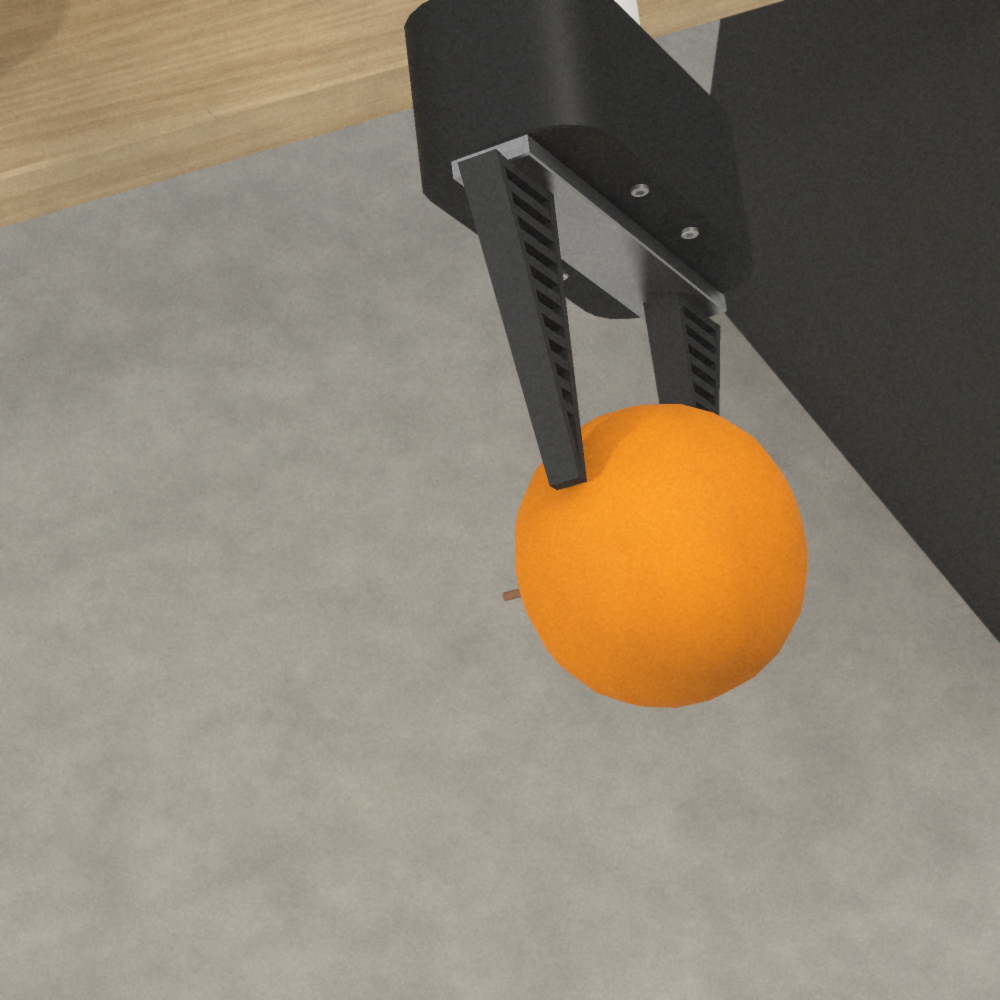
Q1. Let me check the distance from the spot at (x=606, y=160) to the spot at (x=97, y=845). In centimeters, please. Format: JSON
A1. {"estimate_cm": 123.4}

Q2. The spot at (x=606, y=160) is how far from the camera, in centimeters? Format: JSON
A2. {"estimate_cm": 62.0}

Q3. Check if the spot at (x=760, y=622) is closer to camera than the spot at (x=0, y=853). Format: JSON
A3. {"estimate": true}

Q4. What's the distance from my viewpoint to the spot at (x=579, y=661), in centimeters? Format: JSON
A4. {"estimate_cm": 60.6}

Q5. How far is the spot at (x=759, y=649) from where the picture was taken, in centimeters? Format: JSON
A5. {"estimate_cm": 60.4}

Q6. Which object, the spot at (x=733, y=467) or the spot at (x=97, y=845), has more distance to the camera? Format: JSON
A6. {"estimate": "spot at (x=97, y=845)"}

